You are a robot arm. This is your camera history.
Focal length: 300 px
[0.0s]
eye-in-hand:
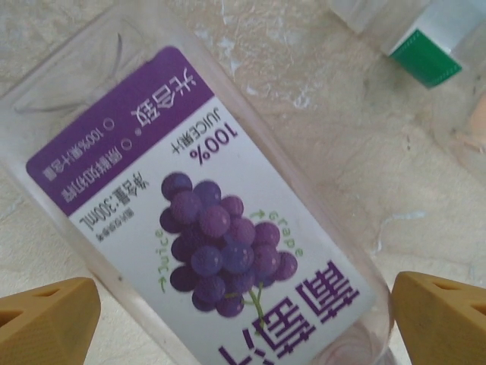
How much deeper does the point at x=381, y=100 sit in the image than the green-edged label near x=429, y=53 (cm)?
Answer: Depth difference is 2.9 centimetres.
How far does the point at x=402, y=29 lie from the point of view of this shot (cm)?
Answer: Close to 12.1 centimetres.
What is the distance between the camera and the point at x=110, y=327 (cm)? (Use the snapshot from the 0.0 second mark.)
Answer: 12.4 centimetres from the camera.
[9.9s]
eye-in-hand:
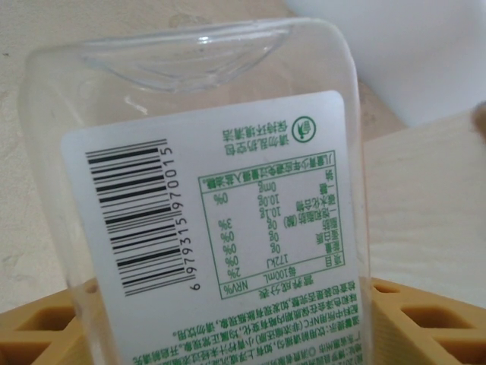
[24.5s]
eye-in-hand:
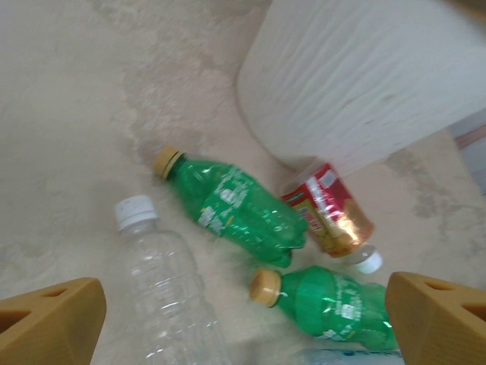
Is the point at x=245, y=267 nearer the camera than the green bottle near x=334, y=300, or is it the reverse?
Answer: The green bottle near x=334, y=300 is closest.
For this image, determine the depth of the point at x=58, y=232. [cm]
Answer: Close to 23.9 centimetres.
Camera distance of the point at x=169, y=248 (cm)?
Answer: 21.5 centimetres.
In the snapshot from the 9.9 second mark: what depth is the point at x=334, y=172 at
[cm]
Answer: 6.3 centimetres from the camera.
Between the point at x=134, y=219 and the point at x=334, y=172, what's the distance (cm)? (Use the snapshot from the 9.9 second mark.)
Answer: That's roughly 4.2 centimetres.
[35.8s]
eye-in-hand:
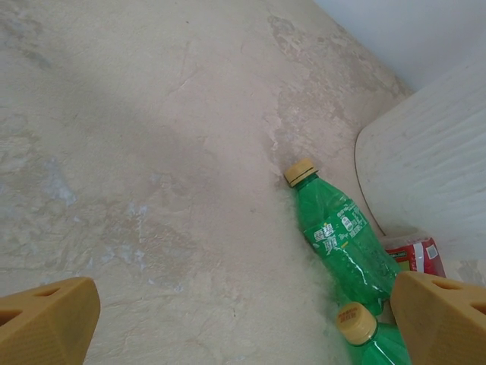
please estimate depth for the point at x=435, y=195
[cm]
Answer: 31.3 centimetres or so.
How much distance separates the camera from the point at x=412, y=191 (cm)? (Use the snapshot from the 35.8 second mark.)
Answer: 33.1 centimetres or so.
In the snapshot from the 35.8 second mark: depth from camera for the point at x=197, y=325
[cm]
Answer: The camera is 21.1 centimetres from the point at x=197, y=325.
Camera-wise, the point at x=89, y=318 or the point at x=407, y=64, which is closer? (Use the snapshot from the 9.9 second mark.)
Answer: The point at x=89, y=318 sits closer.
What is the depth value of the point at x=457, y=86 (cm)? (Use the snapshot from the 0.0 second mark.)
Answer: The point at x=457, y=86 sits about 12.5 centimetres away.
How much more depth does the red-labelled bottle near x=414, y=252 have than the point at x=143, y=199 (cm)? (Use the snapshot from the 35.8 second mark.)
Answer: That's about 7.8 centimetres.
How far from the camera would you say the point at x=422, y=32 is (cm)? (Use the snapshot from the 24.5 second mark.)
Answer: I'd say 19.3 centimetres.
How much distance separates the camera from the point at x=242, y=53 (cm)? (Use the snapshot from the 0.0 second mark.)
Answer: The camera is 11.8 centimetres from the point at x=242, y=53.
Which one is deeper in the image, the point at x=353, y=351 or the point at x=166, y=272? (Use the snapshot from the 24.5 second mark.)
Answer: It would be the point at x=353, y=351.
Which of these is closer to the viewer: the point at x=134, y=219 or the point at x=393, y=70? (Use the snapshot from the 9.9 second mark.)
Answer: The point at x=134, y=219 is closer.
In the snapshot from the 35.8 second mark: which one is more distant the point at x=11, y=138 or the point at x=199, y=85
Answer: I'd go with the point at x=199, y=85.
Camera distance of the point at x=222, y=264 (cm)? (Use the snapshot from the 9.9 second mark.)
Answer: Close to 6.0 centimetres.
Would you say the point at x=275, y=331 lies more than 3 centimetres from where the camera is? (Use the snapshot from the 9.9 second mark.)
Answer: Yes.
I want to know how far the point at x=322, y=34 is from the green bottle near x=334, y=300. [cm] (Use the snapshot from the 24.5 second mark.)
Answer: Around 22.2 centimetres.
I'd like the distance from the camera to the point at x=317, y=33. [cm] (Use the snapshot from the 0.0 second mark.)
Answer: Around 11.9 centimetres.
